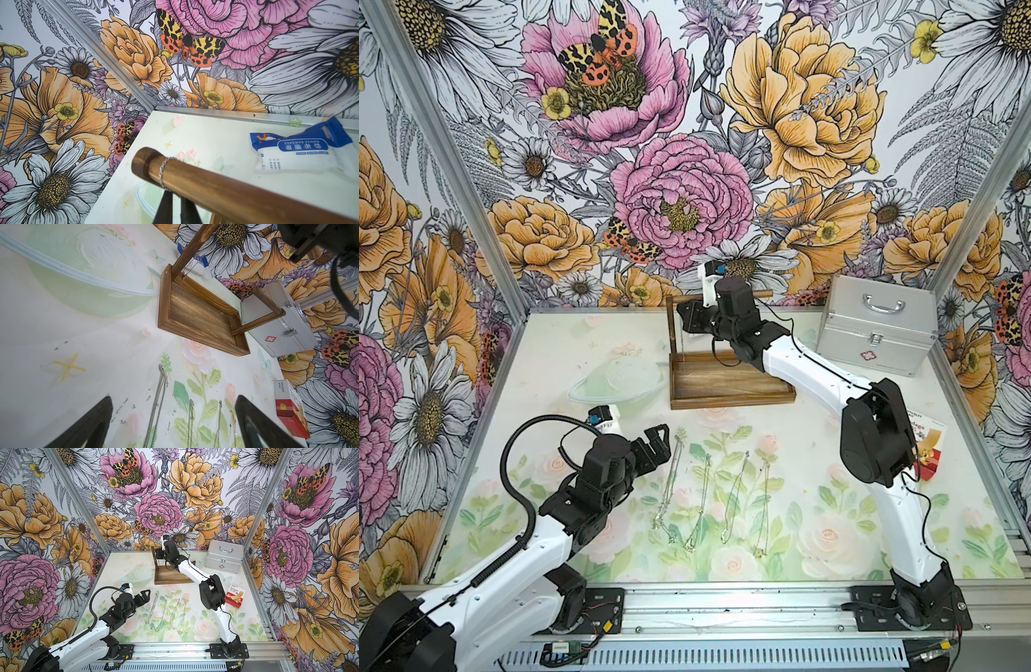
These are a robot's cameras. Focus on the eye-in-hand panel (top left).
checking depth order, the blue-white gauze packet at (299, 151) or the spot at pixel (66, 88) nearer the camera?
The blue-white gauze packet at (299, 151)
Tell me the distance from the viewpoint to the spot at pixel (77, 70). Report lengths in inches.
17.3 inches
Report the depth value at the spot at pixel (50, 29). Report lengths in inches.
15.1 inches
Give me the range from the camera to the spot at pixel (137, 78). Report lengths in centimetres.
54.0 centimetres
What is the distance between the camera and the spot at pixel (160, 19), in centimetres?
26.9 centimetres
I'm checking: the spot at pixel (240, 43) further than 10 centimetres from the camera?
Yep
